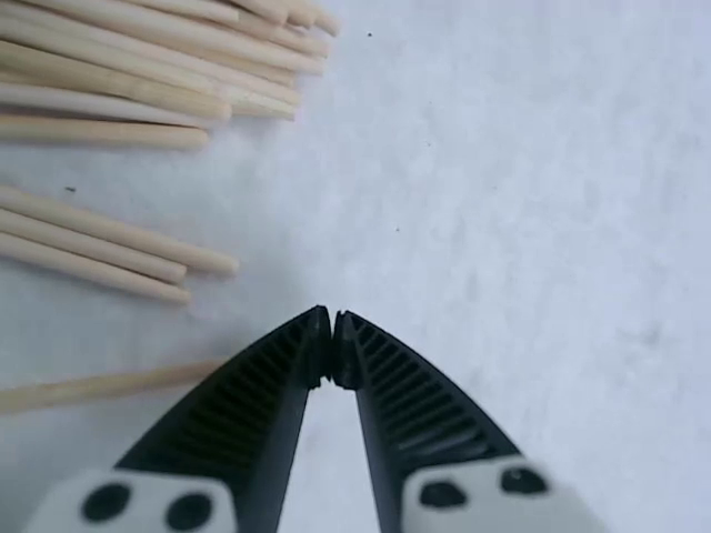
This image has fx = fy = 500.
* **closest between the surface at (671, 255) and the surface at (317, 230):** the surface at (317, 230)
* **nearer the camera, the surface at (120, 410) or the surface at (217, 401):** the surface at (217, 401)
* **the surface at (67, 307) depth:** 14.5 cm
